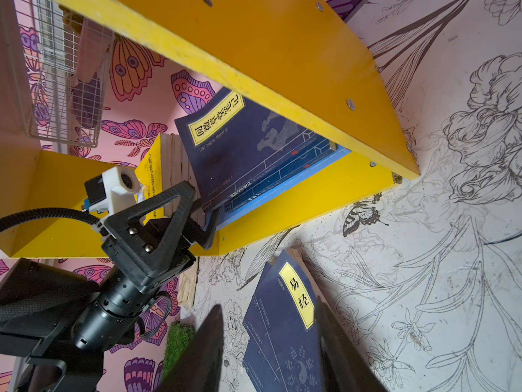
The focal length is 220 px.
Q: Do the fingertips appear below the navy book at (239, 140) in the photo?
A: Yes.
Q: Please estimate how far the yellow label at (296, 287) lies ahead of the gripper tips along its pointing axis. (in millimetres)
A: That'd be 186 millimetres.
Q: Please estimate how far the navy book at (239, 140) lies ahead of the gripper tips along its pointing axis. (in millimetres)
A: That'd be 195 millimetres.
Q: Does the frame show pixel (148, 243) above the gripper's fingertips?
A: Yes.
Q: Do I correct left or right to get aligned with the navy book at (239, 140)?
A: For the navy book at (239, 140), it's left.
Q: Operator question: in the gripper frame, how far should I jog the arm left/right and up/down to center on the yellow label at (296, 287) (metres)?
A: It's 0.049 metres right and 0.200 metres down in the gripper's frame.
